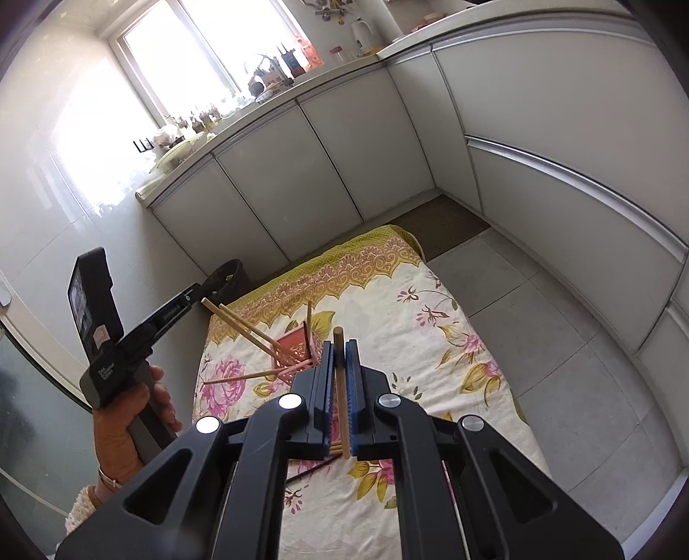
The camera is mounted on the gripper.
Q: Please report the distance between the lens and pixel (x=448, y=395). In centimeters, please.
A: 32.5
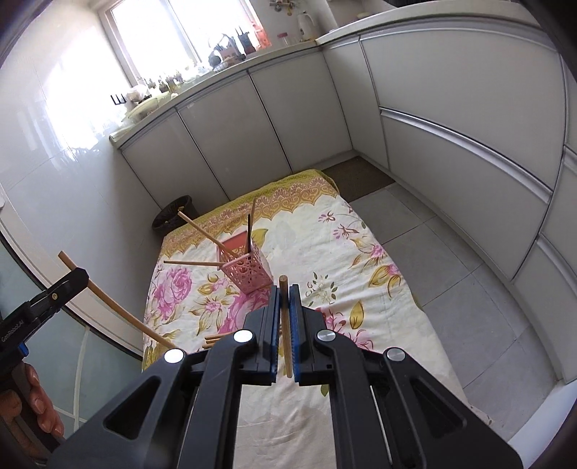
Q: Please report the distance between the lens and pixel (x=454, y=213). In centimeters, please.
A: 59.7
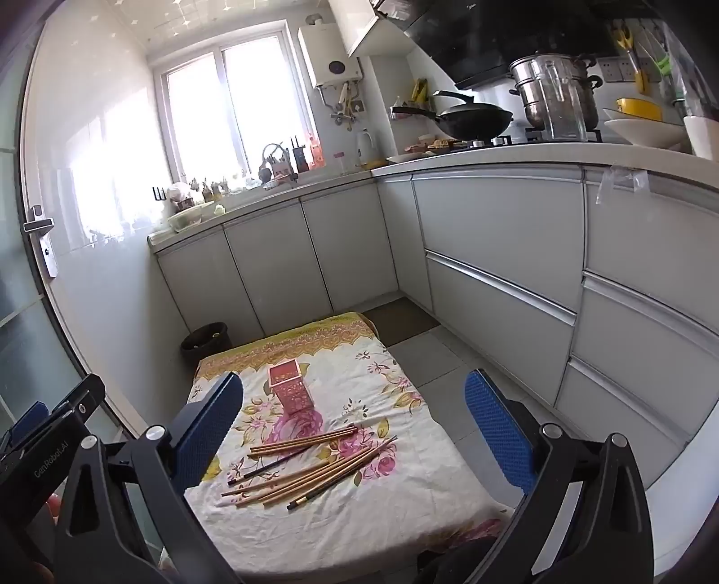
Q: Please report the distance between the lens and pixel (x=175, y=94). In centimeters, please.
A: 133.7
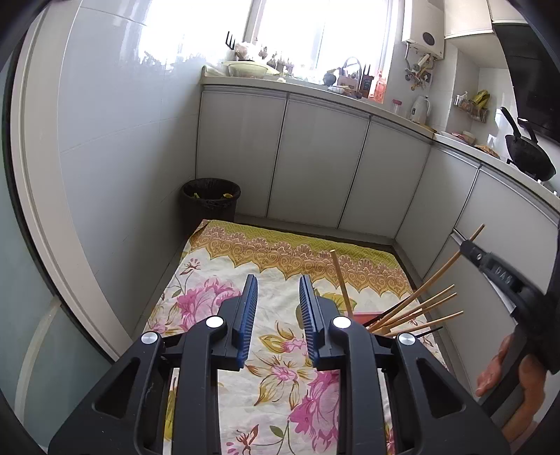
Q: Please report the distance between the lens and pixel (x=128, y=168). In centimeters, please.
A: 46.7
